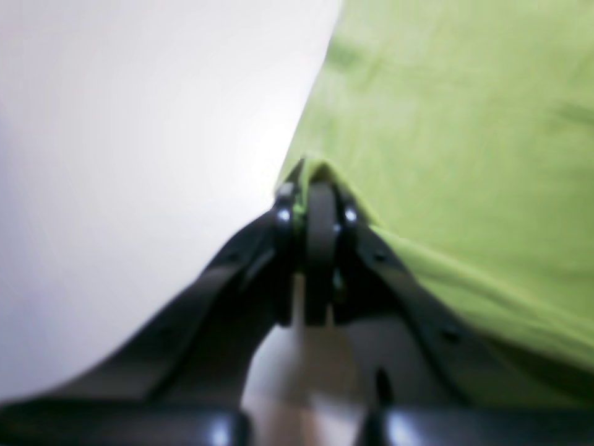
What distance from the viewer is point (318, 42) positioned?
24.0 centimetres

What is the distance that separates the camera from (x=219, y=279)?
7.6 centimetres

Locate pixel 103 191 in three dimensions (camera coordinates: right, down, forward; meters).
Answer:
(-0.118, -0.019, 0.208)

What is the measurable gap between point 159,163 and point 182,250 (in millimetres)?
61

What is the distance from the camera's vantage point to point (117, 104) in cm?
22.8

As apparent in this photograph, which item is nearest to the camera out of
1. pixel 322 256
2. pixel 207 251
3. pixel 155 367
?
pixel 155 367

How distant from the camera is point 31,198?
0.676ft

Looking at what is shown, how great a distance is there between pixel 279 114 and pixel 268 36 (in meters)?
0.068

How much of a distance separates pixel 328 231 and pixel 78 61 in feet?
0.807

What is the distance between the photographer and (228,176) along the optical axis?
0.209 metres

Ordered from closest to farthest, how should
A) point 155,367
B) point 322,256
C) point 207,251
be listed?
point 155,367, point 322,256, point 207,251

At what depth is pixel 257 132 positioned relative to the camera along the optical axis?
218 millimetres

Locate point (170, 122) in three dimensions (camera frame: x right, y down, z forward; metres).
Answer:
(-0.083, -0.066, 0.223)

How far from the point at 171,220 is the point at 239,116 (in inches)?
3.17

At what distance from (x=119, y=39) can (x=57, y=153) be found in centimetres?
9.6

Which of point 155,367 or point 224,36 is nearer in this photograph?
point 155,367

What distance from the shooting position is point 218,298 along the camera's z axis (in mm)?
71

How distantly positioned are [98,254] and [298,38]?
0.195 m

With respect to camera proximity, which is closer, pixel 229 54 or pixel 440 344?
pixel 440 344

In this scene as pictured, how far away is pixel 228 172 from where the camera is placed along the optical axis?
0.687 ft

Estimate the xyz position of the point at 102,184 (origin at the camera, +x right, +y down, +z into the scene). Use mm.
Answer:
(-119, -24, 209)

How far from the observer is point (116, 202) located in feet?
0.673

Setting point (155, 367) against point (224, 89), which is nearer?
point (155, 367)
